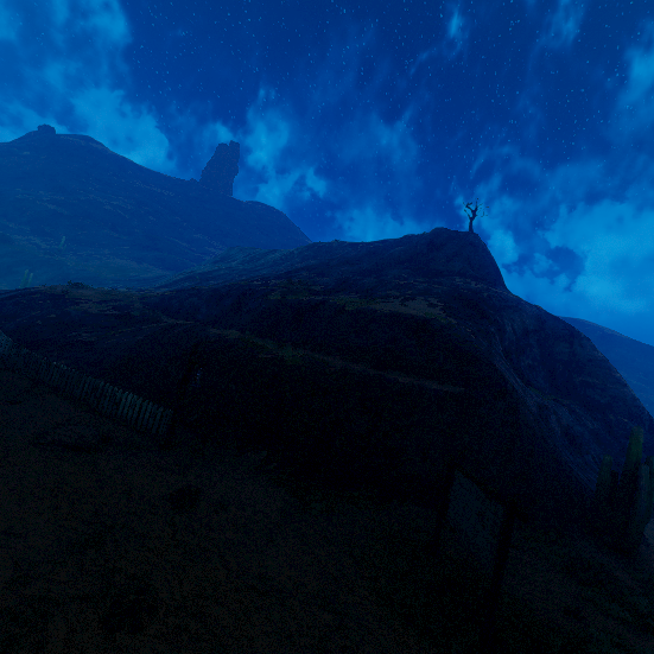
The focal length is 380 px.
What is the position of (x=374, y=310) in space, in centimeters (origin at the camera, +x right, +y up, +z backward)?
(241, 89, -1907)

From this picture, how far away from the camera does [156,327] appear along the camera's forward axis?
72.7 ft

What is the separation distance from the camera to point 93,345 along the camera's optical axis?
19633 mm

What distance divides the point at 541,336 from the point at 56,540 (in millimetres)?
32271

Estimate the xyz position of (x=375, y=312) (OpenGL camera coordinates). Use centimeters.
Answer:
(243, 76, -1878)

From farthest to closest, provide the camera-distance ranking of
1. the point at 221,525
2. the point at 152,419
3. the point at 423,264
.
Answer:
1. the point at 423,264
2. the point at 152,419
3. the point at 221,525

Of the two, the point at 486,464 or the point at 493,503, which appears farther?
the point at 486,464

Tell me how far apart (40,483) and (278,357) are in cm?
852

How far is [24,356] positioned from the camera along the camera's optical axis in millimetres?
15459

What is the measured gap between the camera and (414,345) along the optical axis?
56.1 ft

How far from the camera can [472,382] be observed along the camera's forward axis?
51.0ft

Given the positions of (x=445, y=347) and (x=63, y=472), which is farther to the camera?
(x=445, y=347)

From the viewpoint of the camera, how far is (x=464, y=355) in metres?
16.8

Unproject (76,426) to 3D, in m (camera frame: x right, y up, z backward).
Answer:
(-6.74, -2.65, -10.35)

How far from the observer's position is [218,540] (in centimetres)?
725

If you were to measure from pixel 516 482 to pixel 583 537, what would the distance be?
2.62 meters

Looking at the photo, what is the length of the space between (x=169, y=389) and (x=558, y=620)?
1303cm

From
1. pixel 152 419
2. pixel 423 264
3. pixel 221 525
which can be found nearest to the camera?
pixel 221 525

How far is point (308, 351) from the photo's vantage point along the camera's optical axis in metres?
17.0

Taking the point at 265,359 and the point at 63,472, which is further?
the point at 265,359

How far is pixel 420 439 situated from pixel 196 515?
794cm

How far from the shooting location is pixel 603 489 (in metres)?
13.1

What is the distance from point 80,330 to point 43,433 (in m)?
16.7
